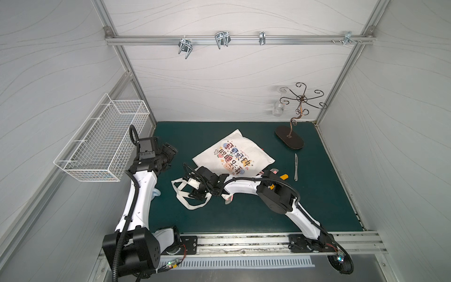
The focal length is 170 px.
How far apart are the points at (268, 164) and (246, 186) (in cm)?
40.8
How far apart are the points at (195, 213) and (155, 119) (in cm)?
73.8
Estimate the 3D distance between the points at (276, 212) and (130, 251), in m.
0.425
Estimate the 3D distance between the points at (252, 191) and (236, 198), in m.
0.335
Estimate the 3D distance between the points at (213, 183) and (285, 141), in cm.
59.4
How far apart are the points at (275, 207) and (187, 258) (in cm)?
46.5
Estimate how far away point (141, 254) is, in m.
0.392
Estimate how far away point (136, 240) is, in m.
0.383
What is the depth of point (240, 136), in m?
1.142
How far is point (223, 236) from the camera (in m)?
0.783
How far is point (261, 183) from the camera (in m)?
0.582
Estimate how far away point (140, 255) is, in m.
0.393
